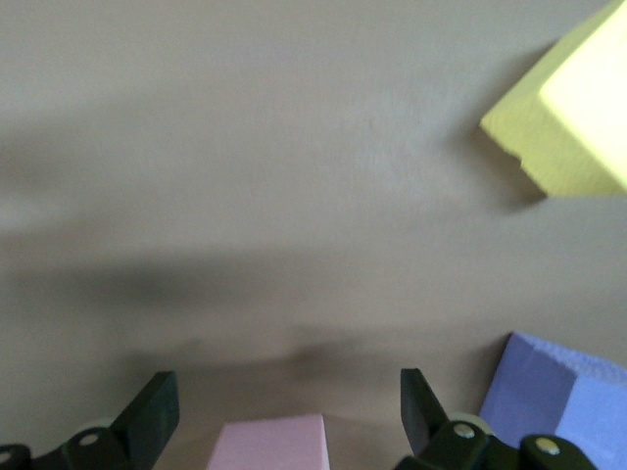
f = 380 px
If the photo were cut along a vertical line running between the pink block seen at <286, 443> and the skewed yellow block seen at <560, 119>, which piece would hold the pink block seen at <286, 443>, the left or right one? -> Left.
Counting pixel columns from the left edge, does the violet block seen at <554, 389> sit in a lower-numbered column than the pink block seen at <286, 443>? -> No.
If you pull the skewed yellow block seen at <560, 119> toward the centre of the photo, on which side of it are you, left or right? -> Left.
